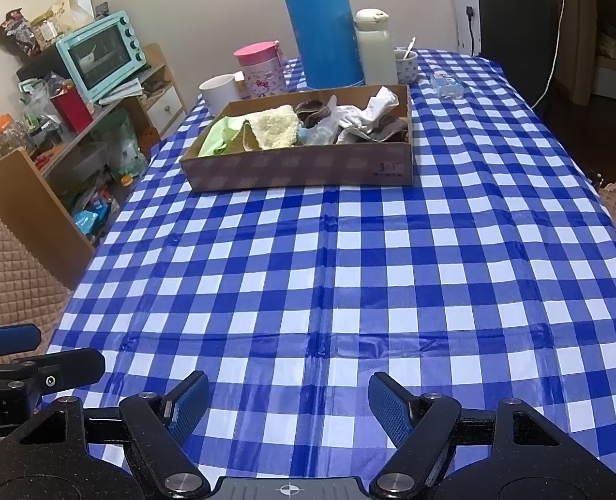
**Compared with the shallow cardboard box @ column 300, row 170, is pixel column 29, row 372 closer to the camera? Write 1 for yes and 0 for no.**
1

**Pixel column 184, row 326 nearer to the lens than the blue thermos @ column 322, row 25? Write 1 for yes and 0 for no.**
1

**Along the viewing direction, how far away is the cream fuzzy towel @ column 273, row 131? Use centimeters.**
Approximately 53.0 centimeters.

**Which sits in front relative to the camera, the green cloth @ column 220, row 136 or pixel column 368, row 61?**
The green cloth @ column 220, row 136 is nearer.

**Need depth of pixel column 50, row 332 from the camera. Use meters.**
I'd estimate 0.888 meters.

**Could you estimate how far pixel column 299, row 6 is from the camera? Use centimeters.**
Estimated at 58.5 centimeters.

